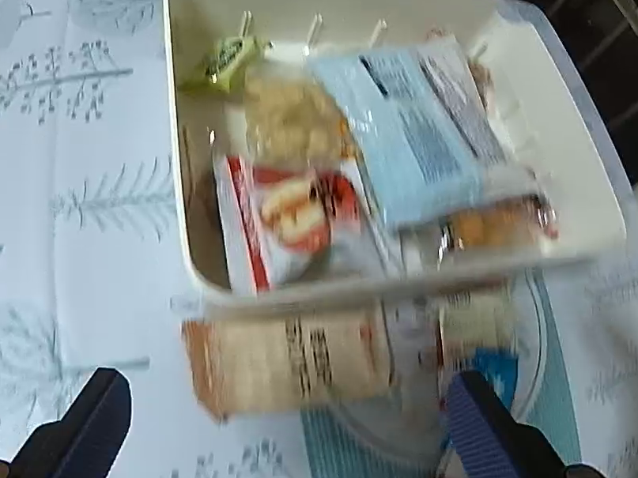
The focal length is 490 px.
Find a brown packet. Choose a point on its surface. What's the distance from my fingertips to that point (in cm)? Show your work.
Where the fingertips would meet: pixel (281, 375), depth: about 13.1 cm
Brown packet: pixel (278, 364), depth: about 29.0 cm
Ahead = object depth - fingertip depth = 29.0 - 13.1 = 15.9 cm
Right of the fingertips: about -0.2 cm
Down from the fingertips: about 3.5 cm
Distance = sqrt(ahead^2 + right^2 + down^2) = sqrt(15.9^2 + (-0.2)^2 + 3.5^2) = 16.3 cm
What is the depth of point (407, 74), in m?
0.330
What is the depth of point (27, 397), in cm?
25.9
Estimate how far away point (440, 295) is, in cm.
32.7
